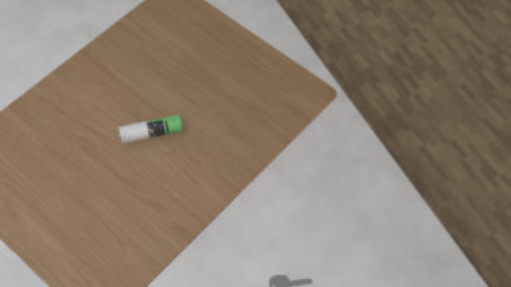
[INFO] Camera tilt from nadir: 32°
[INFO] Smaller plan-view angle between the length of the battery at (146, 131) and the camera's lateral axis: 17°
